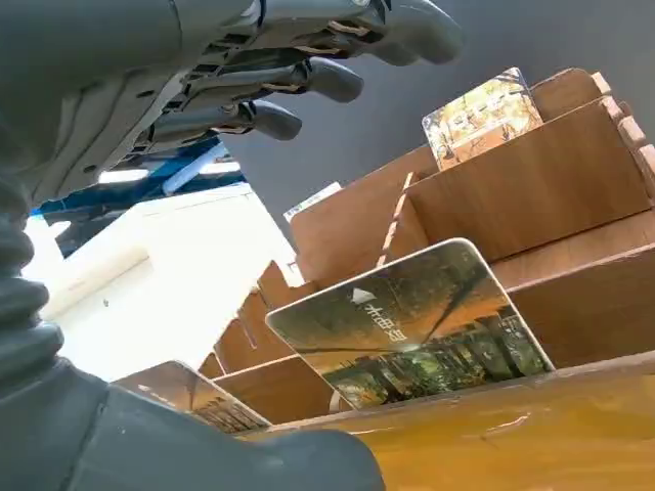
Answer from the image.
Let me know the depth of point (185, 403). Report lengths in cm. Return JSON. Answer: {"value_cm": 12.6}
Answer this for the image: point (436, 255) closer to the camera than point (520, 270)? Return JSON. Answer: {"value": true}
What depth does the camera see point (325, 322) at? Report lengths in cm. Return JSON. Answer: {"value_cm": 9.2}
